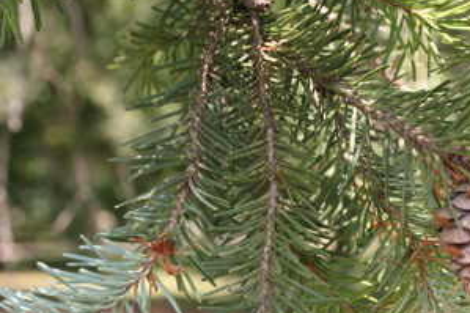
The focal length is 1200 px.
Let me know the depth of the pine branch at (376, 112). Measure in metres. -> 0.630 m
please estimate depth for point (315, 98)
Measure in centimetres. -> 67.7 cm
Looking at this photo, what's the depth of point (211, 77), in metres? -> 0.675 m
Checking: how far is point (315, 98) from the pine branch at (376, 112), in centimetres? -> 5.7 cm
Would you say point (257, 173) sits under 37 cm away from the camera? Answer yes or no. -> no
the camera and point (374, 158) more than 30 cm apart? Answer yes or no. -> yes
